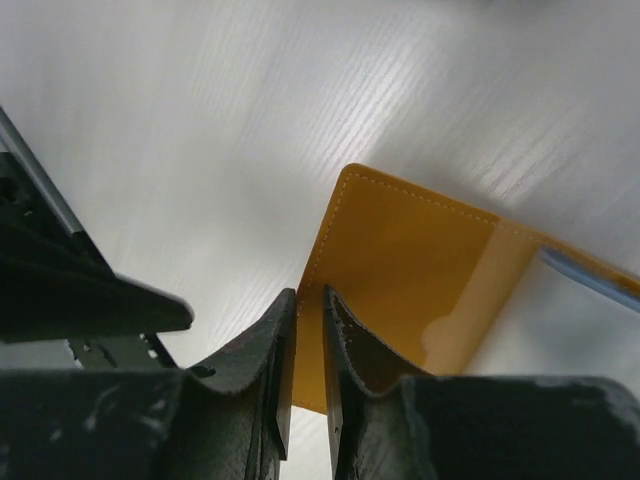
card holder pixel:
[400, 260]
